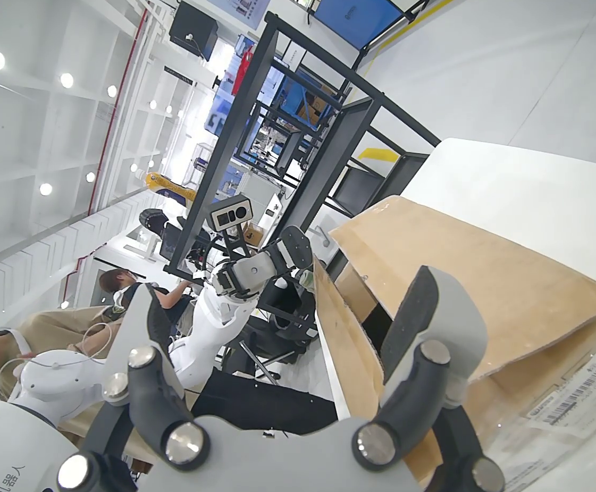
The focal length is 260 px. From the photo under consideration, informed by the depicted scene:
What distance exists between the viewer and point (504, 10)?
60.09 inches

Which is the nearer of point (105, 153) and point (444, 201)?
point (444, 201)

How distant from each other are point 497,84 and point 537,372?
1.798 metres

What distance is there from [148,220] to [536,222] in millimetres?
1936

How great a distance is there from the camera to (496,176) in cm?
43.5

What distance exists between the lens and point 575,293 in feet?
0.505

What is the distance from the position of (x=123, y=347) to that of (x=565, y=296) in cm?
24.4

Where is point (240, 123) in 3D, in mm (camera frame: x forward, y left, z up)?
(816, 184, 382)

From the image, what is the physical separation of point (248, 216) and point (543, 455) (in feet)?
1.356

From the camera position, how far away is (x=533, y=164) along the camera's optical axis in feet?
1.252

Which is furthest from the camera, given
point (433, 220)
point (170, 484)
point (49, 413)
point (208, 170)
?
point (208, 170)

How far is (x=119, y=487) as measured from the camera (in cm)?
5.7

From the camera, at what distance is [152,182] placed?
76.7cm

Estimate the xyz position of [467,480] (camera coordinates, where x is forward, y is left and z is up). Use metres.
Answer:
(0.058, -0.041, -0.057)

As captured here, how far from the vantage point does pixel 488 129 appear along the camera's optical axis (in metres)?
1.287

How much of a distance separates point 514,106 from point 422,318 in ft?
5.448

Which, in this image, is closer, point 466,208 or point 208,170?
point 466,208

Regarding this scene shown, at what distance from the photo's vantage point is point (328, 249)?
1.718 m

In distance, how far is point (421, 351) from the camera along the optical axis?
7.0 centimetres

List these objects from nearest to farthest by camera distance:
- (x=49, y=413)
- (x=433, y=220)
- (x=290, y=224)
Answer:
(x=433, y=220), (x=49, y=413), (x=290, y=224)

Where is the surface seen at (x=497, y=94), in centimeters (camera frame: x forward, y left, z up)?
(132.9, -105.7, 80.2)

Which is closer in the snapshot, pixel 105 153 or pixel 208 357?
pixel 208 357

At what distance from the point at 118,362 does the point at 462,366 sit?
0.349 ft
